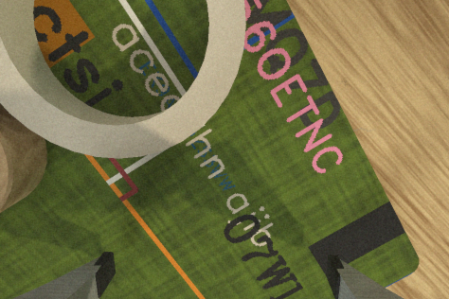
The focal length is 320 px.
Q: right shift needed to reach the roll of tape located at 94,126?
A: No.
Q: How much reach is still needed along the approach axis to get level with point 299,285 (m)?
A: About 0.013 m.
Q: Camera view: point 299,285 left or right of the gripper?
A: Right.
